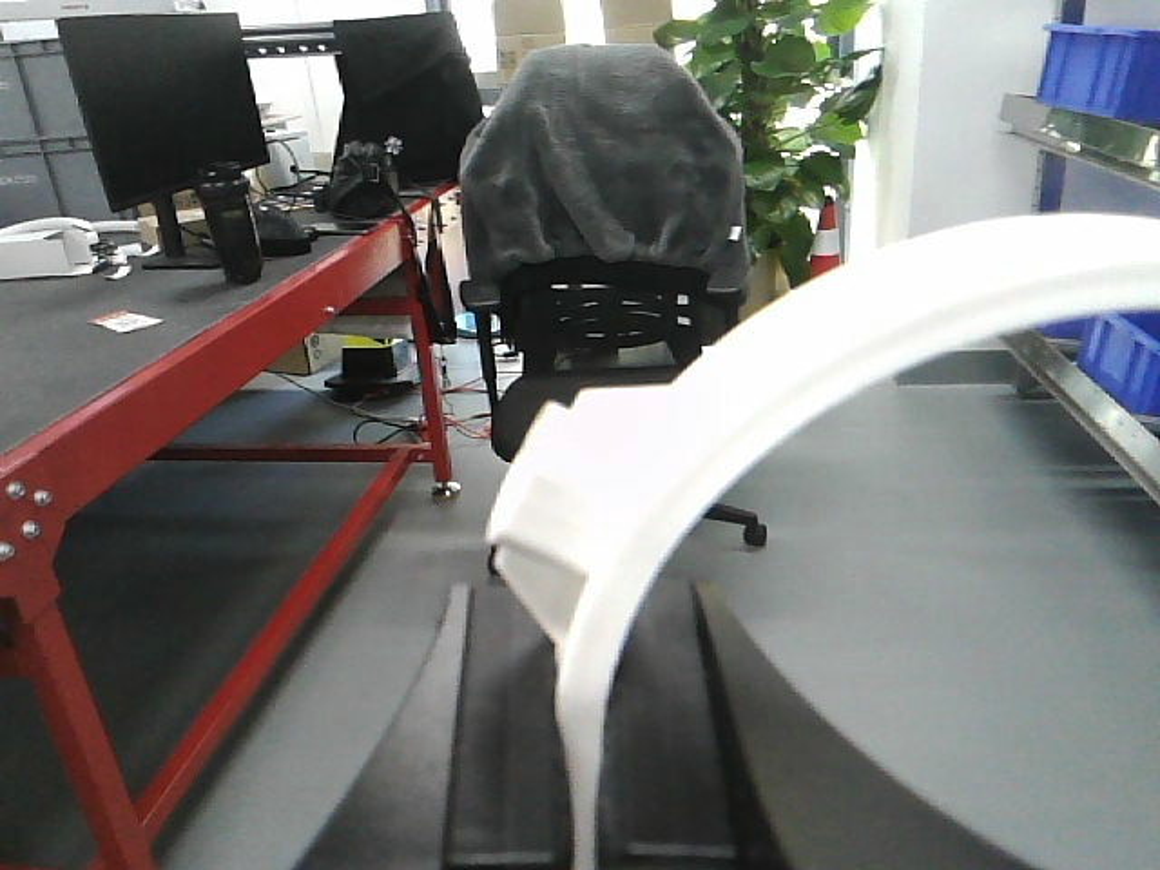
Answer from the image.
Along its longest axis, how long is the black bottle (m)? Number only. 0.20
how far is it the leafy plant to the blocky white fitting
Measure in m. Number only. 2.77
is the black bottle thinner than 0.039 m across
Return a boolean. False
How long would a straight line from the black bottle to the monitor be (m)? Number only. 0.30
